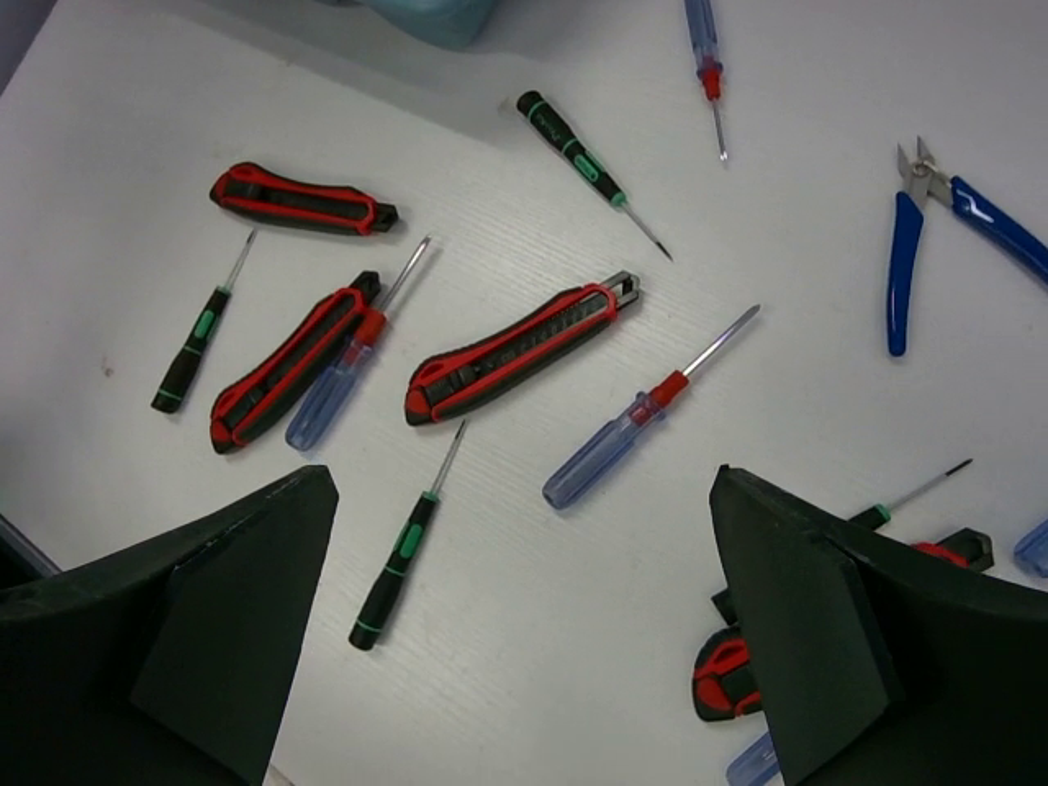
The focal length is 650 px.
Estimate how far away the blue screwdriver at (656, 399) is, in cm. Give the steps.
Physical span ≈ 15.8 cm
Edges: (549, 503), (756, 305)
Span in pixels = √((756 − 549)² + (503 − 305)²) = 286 px
Distance = focal length × physical span / span in pixels = 650 × 15.8 / 286 = 35.9 cm
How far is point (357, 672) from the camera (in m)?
0.384
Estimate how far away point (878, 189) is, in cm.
35.3
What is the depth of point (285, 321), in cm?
44.7
